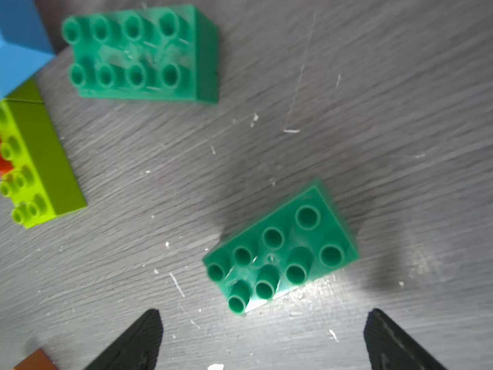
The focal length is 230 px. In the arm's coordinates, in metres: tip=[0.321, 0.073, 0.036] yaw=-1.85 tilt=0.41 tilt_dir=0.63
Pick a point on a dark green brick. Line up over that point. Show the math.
Dark green brick: pixel (282, 251)
Going straight down, the gripper lands at: (285, 282)
Gap right in the image ≈ 0.003 m
Gap up in the image ≈ 0.025 m
Image right, in the arm's axes = (cos(yaw), sin(yaw)) = (cos(-1.85), sin(-1.85)) = (-0.276, -0.961)
Image up, in the arm's axes = (-sin(yaw), cos(yaw)) = (0.961, -0.276)
Move = gap right × image right + gap up × image up = 0.003 × (-0.276, -0.961) + 0.025 × (0.961, -0.276) = (0.023, -0.010) m
Target = tip + move = (0.321, 0.073) + (0.023, -0.010) = (0.344, 0.063) m
Length of the move = √(0.023² + (-0.010)²) = 0.025 m
Lined up already (within 0.02 m)? 0.025 ≥ 0.02, so no
